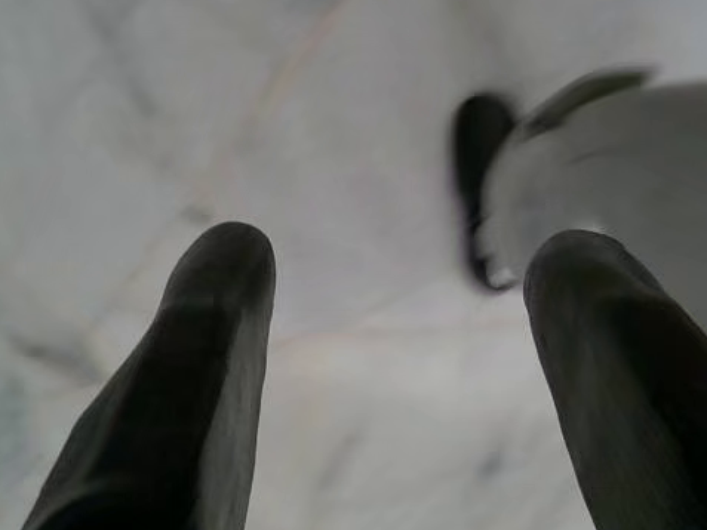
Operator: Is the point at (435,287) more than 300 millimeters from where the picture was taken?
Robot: yep
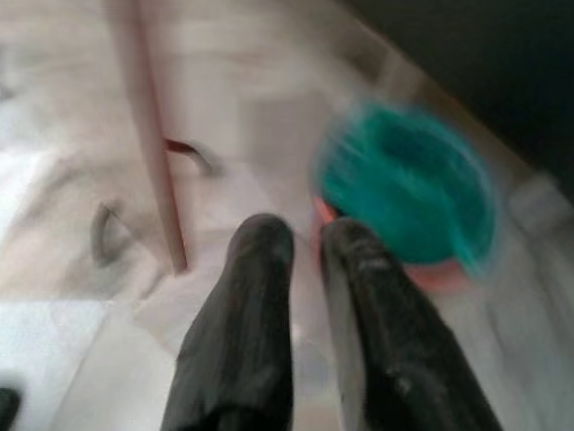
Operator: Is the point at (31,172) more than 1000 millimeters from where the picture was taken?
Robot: nope
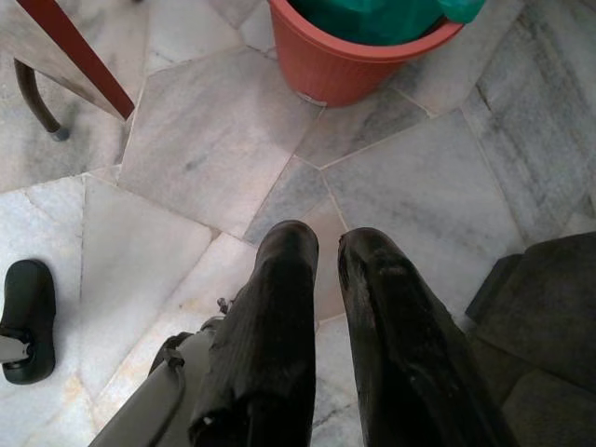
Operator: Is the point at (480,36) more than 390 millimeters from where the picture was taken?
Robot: yep
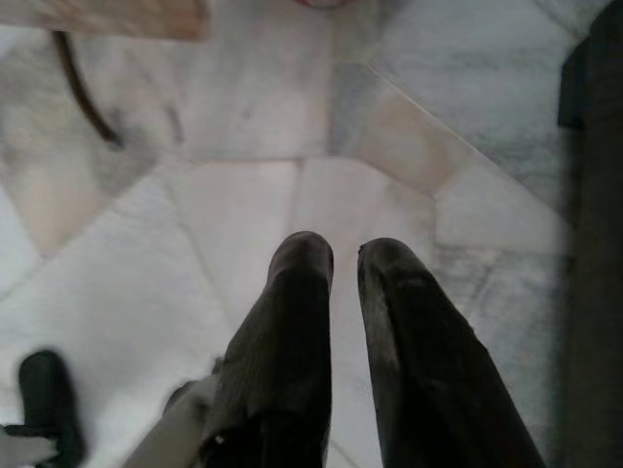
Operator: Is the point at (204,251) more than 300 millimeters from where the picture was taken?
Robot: yep
